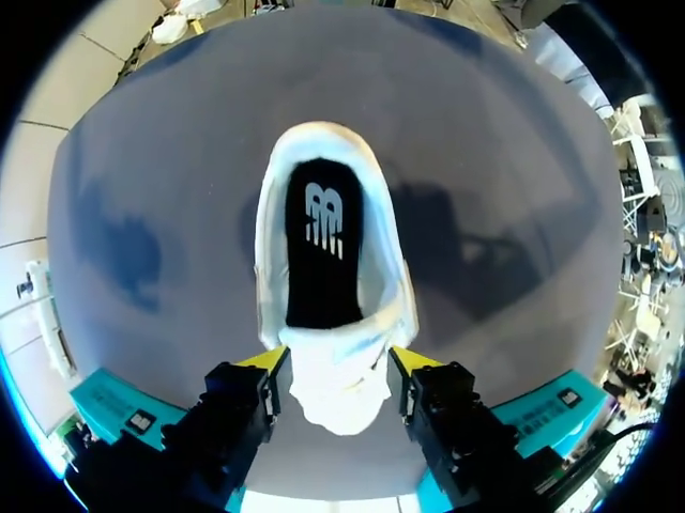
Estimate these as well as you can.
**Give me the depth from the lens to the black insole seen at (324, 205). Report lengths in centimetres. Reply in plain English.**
The distance between the lens and the black insole seen at (324, 205) is 17.0 centimetres.

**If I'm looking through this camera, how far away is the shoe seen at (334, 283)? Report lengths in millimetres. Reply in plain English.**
The shoe seen at (334, 283) appears at a camera distance of 181 millimetres.

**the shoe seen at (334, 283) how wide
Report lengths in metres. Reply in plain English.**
The shoe seen at (334, 283) is approximately 0.091 metres in width.

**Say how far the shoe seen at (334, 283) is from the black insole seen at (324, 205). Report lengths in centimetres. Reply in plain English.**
The shoe seen at (334, 283) and the black insole seen at (324, 205) are 6.2 centimetres apart.

